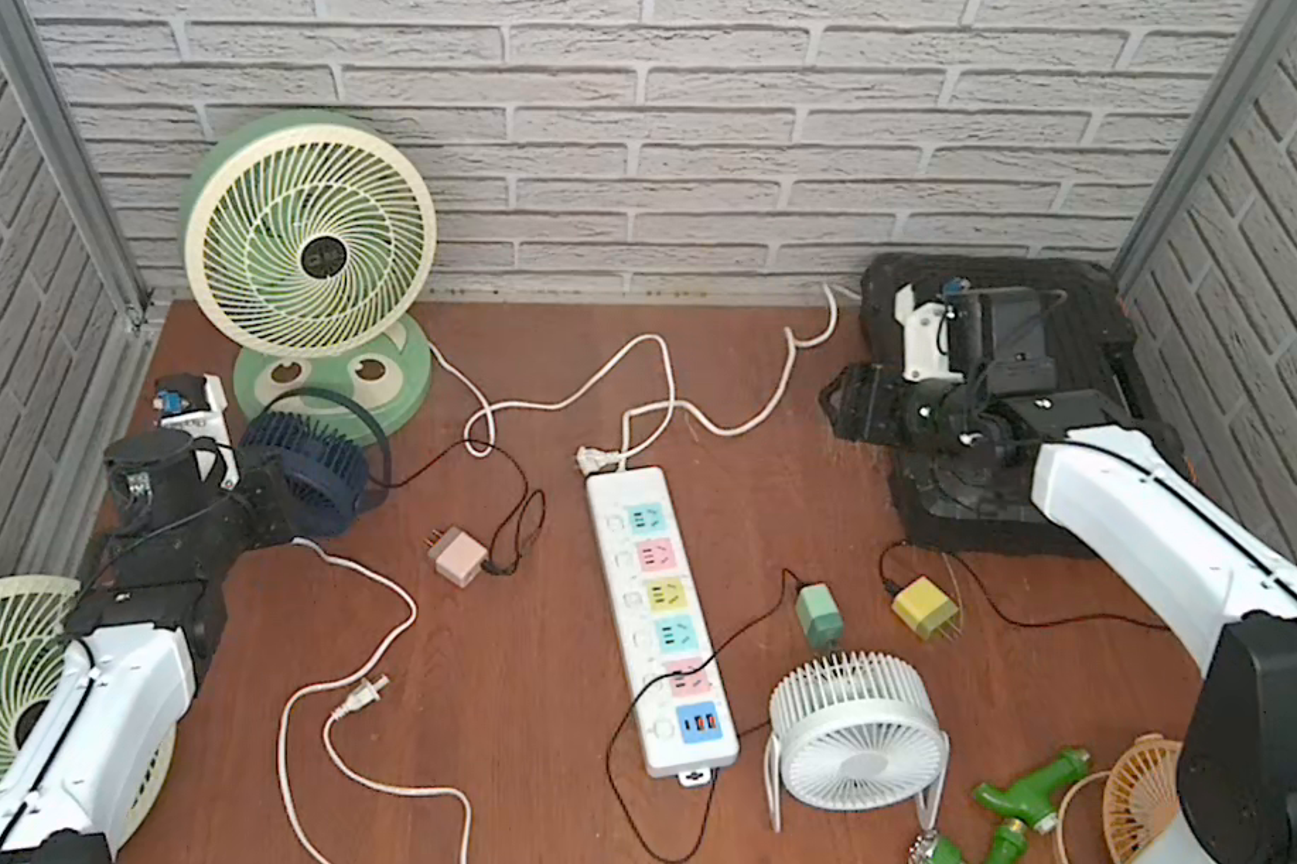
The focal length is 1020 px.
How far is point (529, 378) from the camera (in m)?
1.15
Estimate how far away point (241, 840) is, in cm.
84.6
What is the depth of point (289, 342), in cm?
98.5
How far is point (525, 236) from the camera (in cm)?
120.1
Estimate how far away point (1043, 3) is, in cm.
98.0
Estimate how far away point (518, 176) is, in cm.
113.1
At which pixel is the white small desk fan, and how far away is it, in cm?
(852, 731), 77.2 cm
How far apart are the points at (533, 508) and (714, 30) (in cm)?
50.5
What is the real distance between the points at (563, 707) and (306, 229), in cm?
48.6
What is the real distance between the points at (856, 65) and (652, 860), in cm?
76.9
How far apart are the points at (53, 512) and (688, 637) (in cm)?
68.2
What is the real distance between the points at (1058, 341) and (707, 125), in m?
0.44
